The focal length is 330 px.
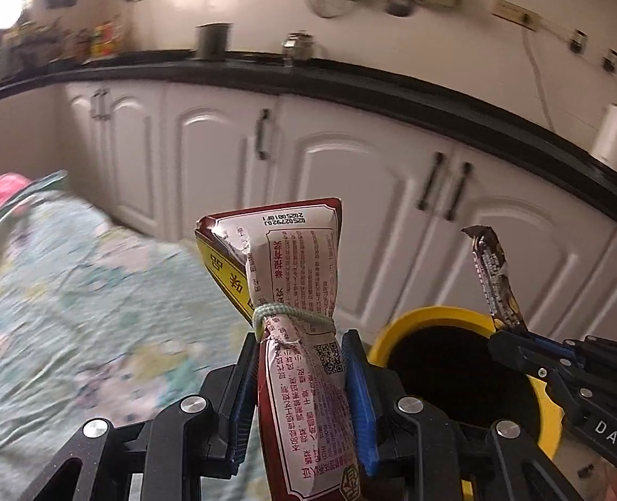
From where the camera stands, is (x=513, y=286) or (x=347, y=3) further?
(x=347, y=3)

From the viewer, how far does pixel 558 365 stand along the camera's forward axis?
121mm

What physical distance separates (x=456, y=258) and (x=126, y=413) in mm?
664

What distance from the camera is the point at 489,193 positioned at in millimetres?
569

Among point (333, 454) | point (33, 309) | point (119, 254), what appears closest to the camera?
point (333, 454)

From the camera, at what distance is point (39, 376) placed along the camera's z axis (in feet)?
0.618

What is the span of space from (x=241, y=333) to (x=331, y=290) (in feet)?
0.644

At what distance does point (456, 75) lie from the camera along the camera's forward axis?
3.074 feet

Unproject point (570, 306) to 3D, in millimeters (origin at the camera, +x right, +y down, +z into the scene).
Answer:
(599, 117, 560)

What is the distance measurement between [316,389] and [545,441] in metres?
0.379

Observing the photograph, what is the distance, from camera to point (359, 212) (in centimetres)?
72.8

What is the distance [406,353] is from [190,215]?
81.0 centimetres

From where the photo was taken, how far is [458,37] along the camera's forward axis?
862 millimetres

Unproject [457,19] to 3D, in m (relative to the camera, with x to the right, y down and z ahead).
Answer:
(0.513, -0.795, 0.829)

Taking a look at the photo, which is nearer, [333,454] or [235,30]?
[333,454]

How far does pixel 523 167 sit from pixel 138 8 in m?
2.029

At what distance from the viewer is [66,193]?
44.4cm

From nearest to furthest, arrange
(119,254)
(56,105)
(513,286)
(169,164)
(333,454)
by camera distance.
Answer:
(333,454)
(119,254)
(513,286)
(169,164)
(56,105)

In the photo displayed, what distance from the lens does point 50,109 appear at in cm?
106.0

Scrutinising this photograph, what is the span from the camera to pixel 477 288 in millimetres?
666

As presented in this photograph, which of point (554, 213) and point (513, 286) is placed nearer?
point (554, 213)

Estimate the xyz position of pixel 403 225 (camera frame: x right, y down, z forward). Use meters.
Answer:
(0.206, -0.056, 0.693)

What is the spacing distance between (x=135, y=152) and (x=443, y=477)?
1193 millimetres
